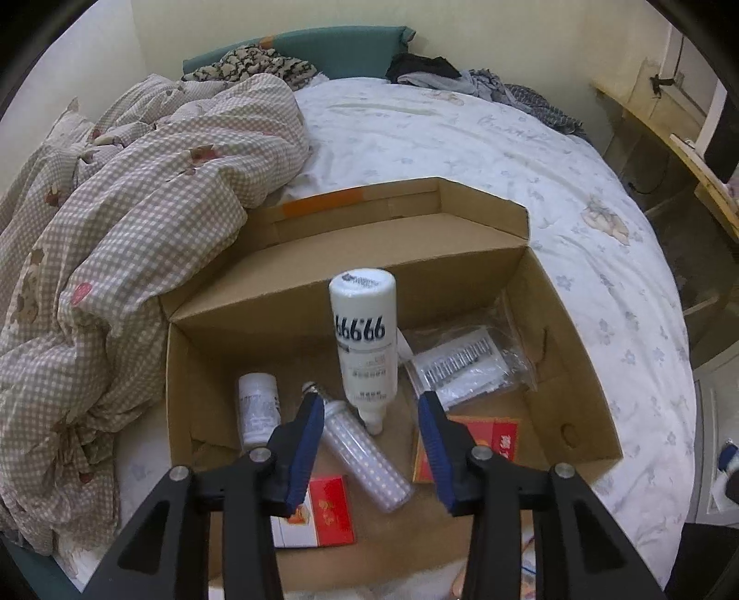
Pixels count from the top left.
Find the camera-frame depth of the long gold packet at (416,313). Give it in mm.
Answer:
No long gold packet in view, so I can't say.
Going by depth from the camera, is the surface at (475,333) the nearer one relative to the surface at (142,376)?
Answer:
no
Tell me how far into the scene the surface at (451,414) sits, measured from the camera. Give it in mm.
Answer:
Estimated at 234 millimetres.
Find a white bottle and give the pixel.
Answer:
(364,342)
